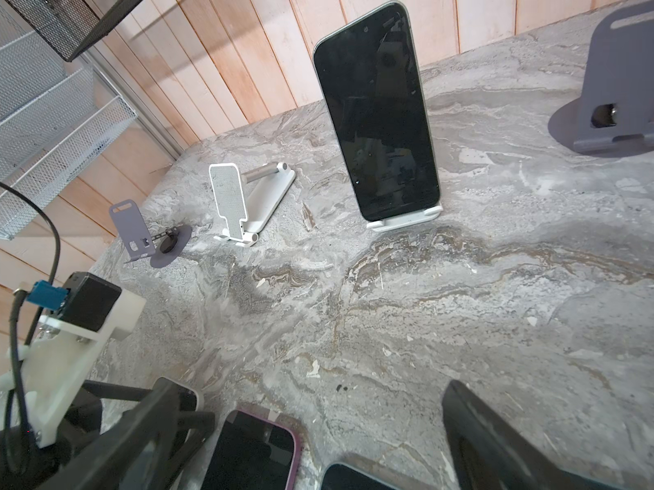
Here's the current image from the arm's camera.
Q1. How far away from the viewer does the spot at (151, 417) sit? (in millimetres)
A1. ~69 millimetres.

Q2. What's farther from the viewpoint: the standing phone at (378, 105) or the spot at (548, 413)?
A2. The standing phone at (378, 105).

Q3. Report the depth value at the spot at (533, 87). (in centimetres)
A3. ~30.5 centimetres.

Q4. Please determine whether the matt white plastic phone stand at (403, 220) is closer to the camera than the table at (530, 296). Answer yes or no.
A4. No.

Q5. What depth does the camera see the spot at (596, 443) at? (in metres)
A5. ~0.147 metres.

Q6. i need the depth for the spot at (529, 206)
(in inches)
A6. ~9.1 inches.

